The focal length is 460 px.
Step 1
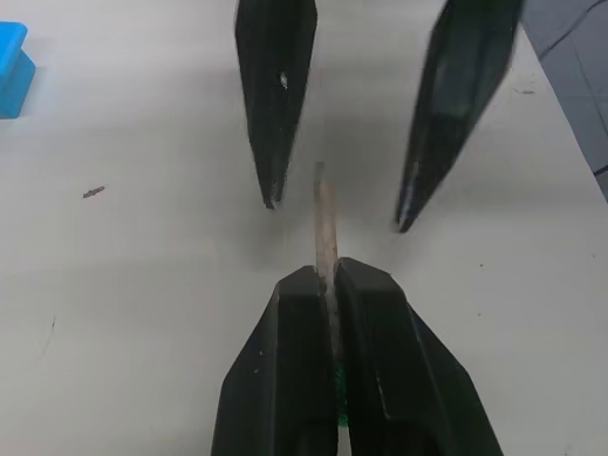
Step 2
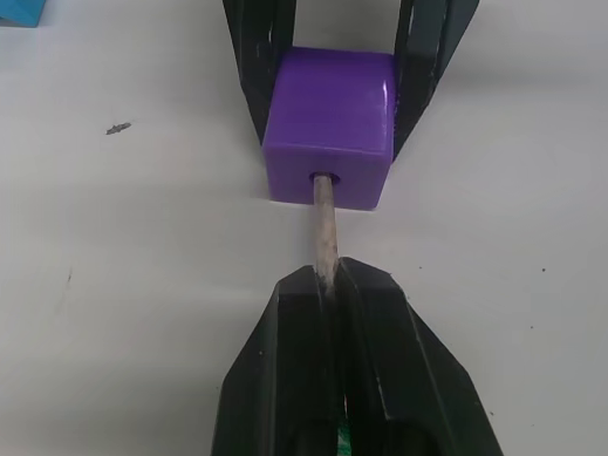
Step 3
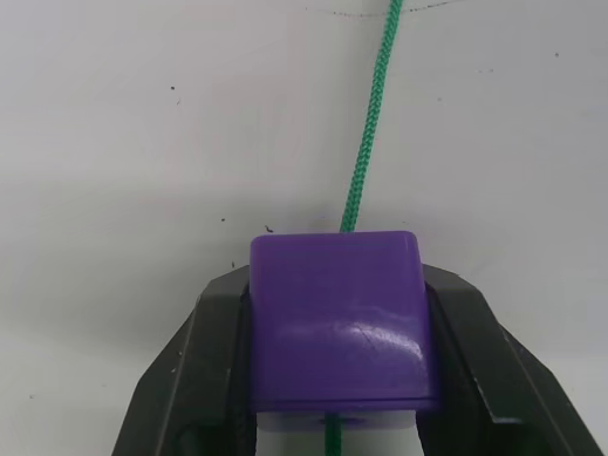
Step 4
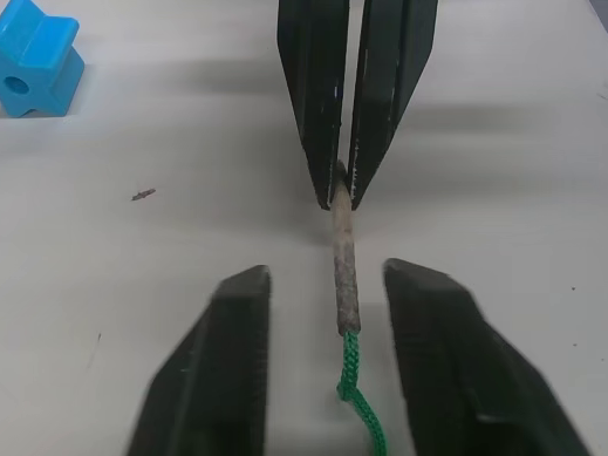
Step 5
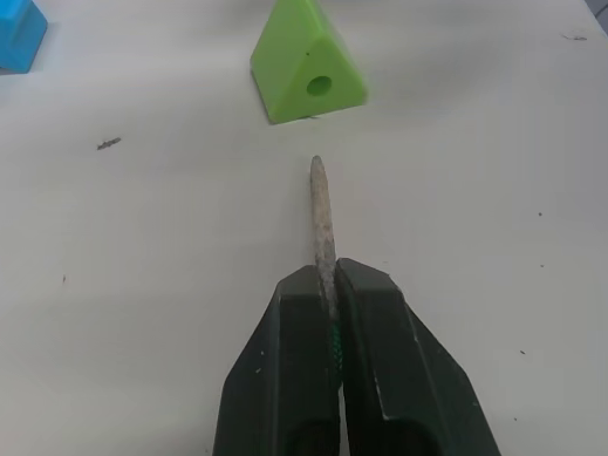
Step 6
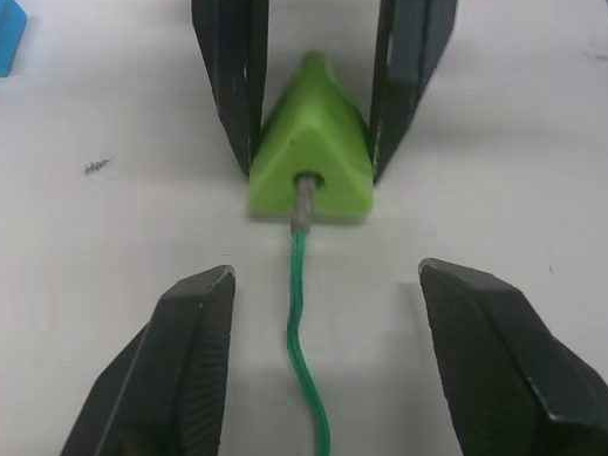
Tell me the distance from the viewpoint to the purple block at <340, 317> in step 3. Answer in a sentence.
In camera coordinates, the purple block at <340, 317> in step 3 has a depth of 7 centimetres.
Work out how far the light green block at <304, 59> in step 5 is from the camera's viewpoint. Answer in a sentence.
The light green block at <304, 59> in step 5 appears at a camera distance of 13 centimetres.
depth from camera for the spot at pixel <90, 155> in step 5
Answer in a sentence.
In camera coordinates, the spot at pixel <90, 155> in step 5 has a depth of 14 centimetres.
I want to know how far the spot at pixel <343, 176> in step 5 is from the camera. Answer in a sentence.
The spot at pixel <343, 176> in step 5 appears at a camera distance of 13 centimetres.
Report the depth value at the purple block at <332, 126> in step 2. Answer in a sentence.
Measured from the camera, the purple block at <332, 126> in step 2 is 10 centimetres away.
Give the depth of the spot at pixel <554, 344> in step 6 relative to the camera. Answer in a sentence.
The spot at pixel <554, 344> in step 6 lies at roughly 6 centimetres from the camera.
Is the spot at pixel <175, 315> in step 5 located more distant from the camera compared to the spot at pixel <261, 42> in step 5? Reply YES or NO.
NO
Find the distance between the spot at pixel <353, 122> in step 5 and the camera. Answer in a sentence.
The spot at pixel <353, 122> in step 5 lies at roughly 14 centimetres from the camera.
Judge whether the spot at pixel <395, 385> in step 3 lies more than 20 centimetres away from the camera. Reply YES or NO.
NO
